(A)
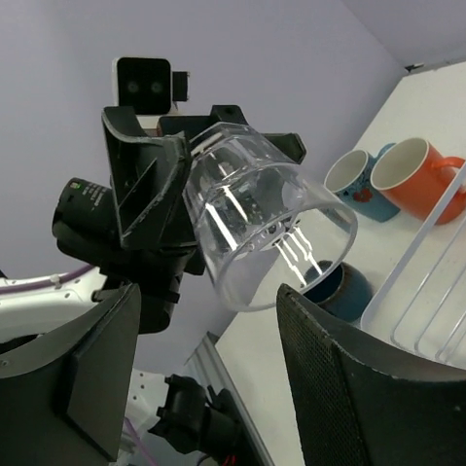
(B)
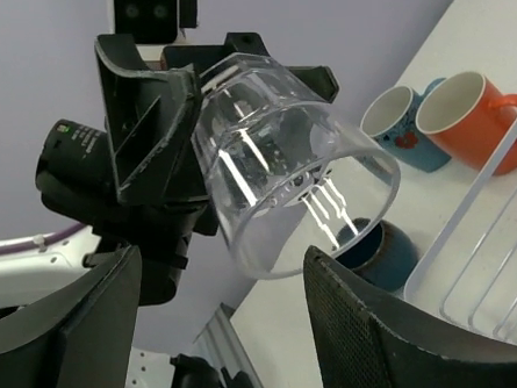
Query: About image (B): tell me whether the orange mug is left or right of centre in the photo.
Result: right
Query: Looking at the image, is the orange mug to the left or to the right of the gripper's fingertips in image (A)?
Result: right
